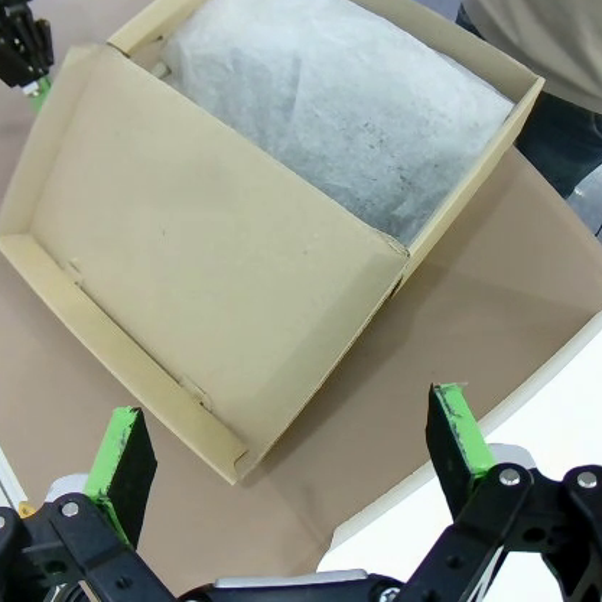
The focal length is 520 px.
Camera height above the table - 44.7 centimeters.
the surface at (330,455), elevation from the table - 0.0 centimeters.
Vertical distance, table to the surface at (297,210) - 10.7 centimeters.
